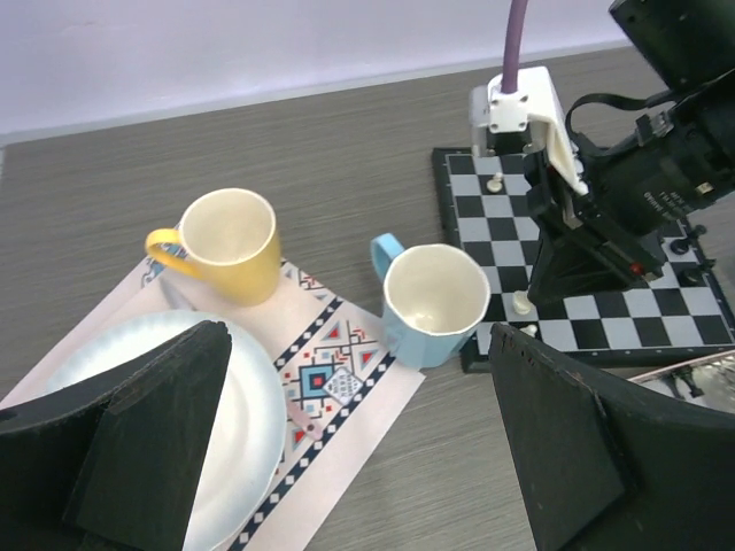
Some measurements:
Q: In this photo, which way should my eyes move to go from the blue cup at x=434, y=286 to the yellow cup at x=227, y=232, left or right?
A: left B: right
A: A: left
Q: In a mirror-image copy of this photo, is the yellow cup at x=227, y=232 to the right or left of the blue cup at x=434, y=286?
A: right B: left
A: A: right
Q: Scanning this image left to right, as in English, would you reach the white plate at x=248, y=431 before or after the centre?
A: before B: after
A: A: before
